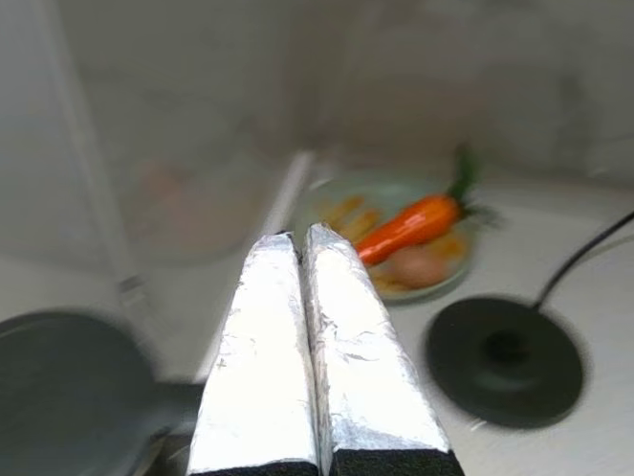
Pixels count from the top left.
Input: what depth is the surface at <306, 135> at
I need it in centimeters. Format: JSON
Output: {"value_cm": 72.9}
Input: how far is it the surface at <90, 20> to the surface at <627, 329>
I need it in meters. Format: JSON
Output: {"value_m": 0.554}
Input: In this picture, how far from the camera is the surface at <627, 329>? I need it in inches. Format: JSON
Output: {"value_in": 24.4}
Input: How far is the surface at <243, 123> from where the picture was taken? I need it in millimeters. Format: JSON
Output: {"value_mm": 514}
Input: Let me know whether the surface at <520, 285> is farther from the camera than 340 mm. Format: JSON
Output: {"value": true}
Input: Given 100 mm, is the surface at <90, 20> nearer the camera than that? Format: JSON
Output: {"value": false}
